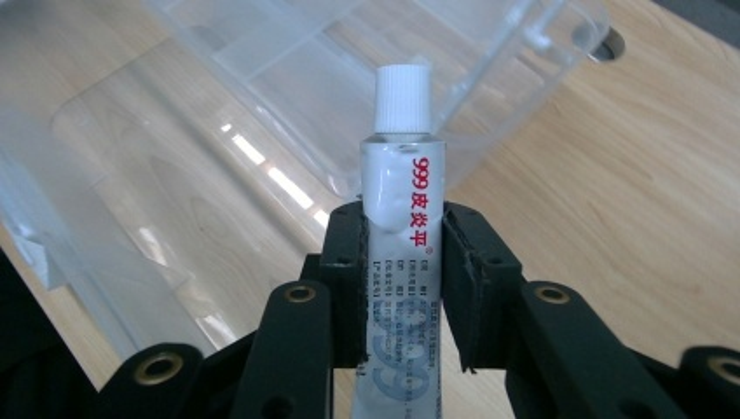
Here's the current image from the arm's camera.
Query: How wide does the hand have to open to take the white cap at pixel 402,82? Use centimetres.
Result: It measures about 1.4 cm.
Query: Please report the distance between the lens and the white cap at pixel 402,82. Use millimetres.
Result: About 95 mm from the camera.
